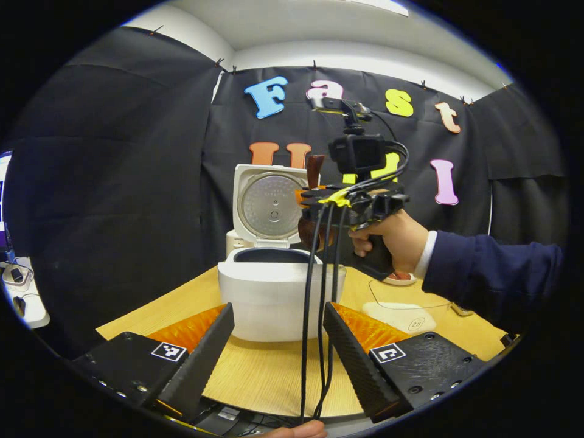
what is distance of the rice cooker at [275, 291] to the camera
266 millimetres
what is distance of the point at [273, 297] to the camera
267 millimetres
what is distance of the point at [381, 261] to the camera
239 millimetres
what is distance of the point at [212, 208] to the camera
961 millimetres
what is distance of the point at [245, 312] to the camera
267 millimetres
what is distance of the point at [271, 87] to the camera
924 millimetres
